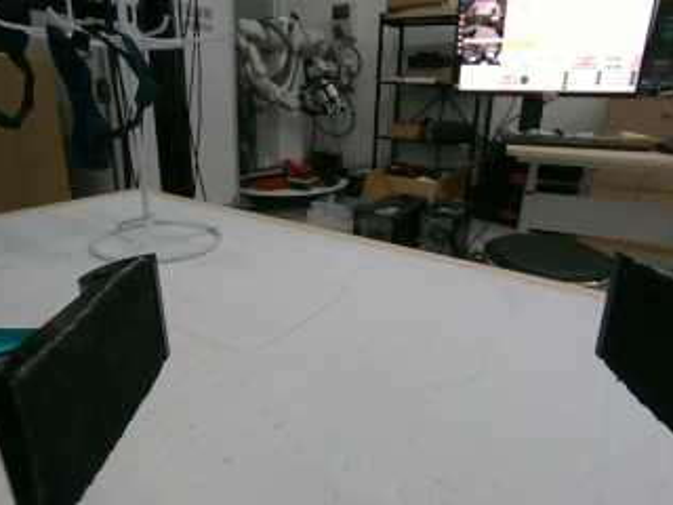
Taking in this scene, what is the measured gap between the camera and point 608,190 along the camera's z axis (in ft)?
7.09

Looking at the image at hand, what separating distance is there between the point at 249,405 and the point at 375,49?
3397 millimetres

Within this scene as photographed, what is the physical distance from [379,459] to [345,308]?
159mm

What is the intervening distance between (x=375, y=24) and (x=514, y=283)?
10.608ft

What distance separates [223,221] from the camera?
0.58m

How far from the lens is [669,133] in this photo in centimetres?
206.2

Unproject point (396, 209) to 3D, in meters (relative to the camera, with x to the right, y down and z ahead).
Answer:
(0.233, -0.167, 1.785)

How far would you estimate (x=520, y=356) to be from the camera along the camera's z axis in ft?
1.02

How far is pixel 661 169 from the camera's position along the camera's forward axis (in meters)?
1.25

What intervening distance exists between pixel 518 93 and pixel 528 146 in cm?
28.9

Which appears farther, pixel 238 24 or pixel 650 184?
pixel 238 24

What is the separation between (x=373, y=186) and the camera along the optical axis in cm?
282.7

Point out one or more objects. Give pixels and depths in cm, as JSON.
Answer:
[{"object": "lit monitor", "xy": [552, 32], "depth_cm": 152.2}]

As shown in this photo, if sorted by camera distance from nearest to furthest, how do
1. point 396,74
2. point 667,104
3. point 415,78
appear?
1. point 667,104
2. point 415,78
3. point 396,74

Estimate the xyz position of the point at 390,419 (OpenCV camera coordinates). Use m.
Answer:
(0.029, 0.091, 0.248)

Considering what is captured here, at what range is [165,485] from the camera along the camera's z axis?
0.20 m

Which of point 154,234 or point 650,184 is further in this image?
point 650,184

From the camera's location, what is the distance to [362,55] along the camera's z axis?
330.9 cm
